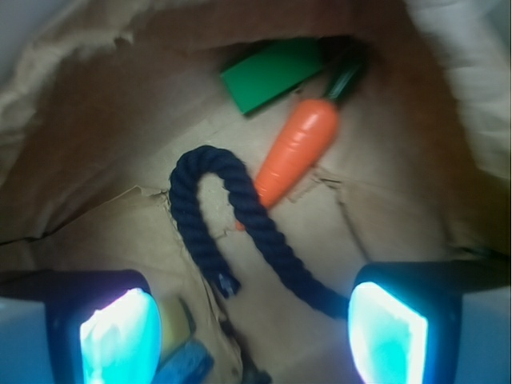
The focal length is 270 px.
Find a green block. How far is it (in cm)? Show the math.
Pixel: (260, 78)
Edge pixels: (231, 94), (318, 45)
Size in pixels = √((318 - 231)² + (94 - 45)²) = 100 px
True size ≈ 6.2 cm
Depth = focal length · true size / size in pixels = 270 · 6.2 / 100 = 16.7 cm
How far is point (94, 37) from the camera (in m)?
0.098
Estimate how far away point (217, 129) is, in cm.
18.2
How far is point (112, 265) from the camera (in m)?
0.182
